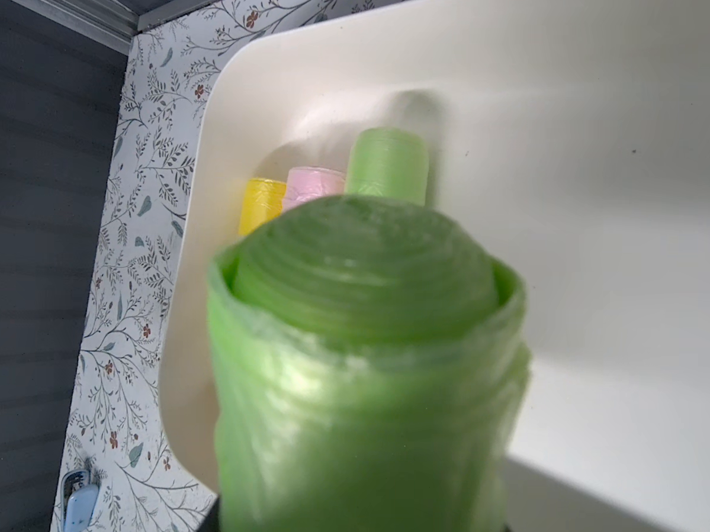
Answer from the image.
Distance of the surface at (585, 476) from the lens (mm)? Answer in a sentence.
The surface at (585, 476) lies at roughly 189 mm from the camera.
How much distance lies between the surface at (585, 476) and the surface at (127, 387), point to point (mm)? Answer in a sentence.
The actual distance between the surface at (585, 476) and the surface at (127, 387) is close to 443 mm.
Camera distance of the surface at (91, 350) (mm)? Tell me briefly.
The depth at the surface at (91, 350) is 507 mm.
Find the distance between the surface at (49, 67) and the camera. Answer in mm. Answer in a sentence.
Measured from the camera, the surface at (49, 67) is 508 mm away.
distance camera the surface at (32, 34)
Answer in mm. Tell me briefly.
The depth at the surface at (32, 34) is 489 mm.
